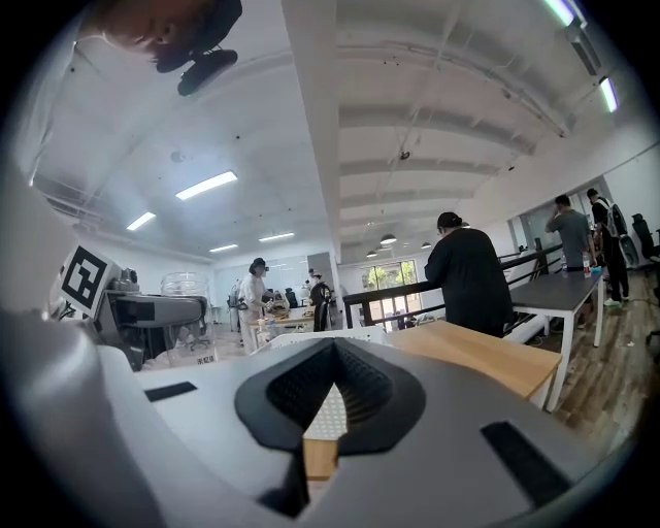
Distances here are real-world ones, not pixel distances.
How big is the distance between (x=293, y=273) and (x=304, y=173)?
3466 mm

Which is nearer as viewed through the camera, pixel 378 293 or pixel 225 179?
pixel 378 293

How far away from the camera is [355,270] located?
6434 millimetres

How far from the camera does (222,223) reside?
4.54 m

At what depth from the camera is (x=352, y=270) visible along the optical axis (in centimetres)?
643.0

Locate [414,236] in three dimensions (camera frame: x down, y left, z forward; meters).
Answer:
(-1.121, -3.502, 6.472)

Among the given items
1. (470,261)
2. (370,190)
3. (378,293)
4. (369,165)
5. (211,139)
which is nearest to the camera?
(470,261)

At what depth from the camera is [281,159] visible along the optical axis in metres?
2.69

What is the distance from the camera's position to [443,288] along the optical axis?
1.01 metres

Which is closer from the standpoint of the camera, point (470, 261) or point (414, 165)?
point (470, 261)

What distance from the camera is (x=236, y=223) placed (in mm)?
4807

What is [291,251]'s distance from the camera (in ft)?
18.46

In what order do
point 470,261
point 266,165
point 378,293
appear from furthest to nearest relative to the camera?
1. point 266,165
2. point 378,293
3. point 470,261

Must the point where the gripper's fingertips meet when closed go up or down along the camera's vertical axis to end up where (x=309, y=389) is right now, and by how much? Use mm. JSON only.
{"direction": "down", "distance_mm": 25}

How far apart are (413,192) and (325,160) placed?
4685 mm

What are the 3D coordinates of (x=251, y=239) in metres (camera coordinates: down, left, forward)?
(-0.849, 3.243, 5.538)

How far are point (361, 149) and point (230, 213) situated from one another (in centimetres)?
409.5

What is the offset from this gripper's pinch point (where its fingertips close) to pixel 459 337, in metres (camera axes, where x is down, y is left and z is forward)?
(0.330, -0.631, 0.510)

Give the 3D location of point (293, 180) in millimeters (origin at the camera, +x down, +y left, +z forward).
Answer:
(-1931, 1002, 3409)

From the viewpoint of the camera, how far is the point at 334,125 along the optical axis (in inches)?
33.56

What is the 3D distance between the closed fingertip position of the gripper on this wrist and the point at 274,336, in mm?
765

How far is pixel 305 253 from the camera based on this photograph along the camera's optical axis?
5653 millimetres

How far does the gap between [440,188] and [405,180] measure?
1618mm

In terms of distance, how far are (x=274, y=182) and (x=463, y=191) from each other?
645.7 cm

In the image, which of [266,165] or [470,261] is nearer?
[470,261]

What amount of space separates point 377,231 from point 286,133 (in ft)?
16.66

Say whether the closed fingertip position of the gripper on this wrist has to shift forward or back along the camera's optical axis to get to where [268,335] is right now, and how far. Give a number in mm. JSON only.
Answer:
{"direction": "forward", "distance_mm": 602}
